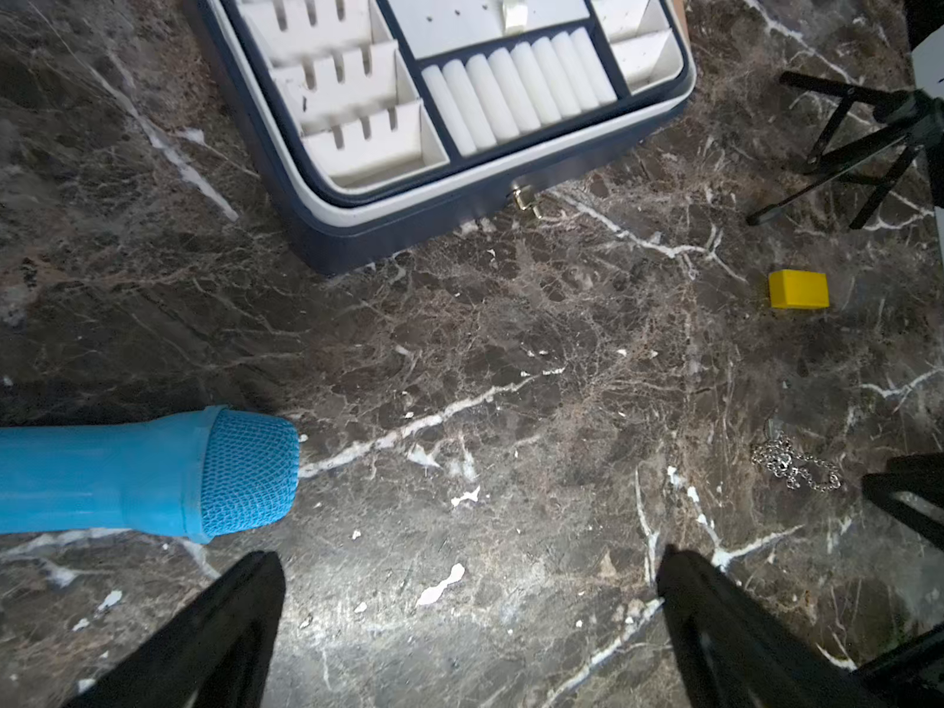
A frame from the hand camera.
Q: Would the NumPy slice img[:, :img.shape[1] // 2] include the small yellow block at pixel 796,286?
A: No
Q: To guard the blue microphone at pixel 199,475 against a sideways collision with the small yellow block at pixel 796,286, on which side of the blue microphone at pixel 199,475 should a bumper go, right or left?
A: Right
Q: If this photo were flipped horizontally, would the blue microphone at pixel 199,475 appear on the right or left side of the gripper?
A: Right
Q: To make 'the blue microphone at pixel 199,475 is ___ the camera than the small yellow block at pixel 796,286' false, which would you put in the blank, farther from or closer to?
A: Farther from
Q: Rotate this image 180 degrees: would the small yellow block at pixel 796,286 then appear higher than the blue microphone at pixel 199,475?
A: No
